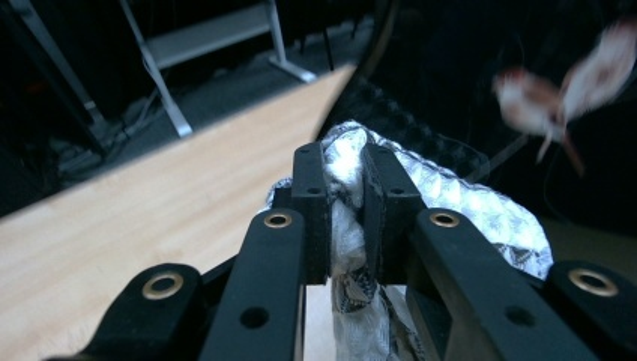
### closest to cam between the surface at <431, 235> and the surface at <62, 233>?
surface at <431, 235>

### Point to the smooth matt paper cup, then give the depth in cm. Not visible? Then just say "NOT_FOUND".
NOT_FOUND

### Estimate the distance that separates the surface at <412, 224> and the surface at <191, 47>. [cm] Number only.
197.7

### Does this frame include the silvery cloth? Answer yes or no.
Yes

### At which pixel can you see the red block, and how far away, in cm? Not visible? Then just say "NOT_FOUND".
NOT_FOUND

